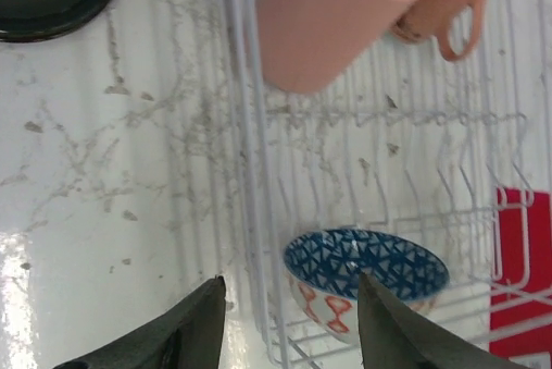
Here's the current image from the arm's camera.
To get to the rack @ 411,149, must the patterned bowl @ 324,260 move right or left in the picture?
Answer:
right
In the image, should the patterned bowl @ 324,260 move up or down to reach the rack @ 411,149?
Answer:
up
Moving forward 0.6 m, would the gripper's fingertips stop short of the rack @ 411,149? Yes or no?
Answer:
no
